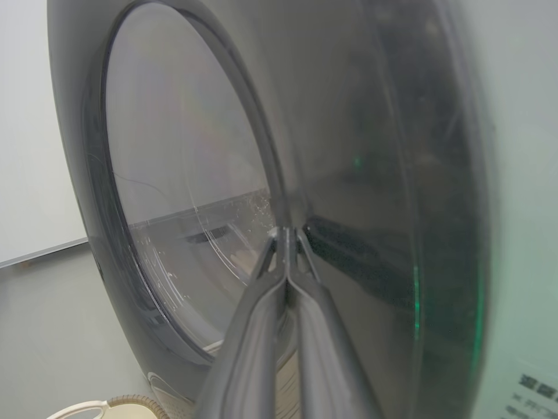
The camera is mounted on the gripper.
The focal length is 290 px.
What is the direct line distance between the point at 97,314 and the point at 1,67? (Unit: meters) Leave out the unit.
0.781

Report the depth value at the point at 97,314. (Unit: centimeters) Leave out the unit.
72.0

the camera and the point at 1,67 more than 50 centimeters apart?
Yes

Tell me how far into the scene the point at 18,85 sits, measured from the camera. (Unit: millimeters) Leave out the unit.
835

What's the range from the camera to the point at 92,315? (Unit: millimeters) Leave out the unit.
720

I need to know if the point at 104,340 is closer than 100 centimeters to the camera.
Yes

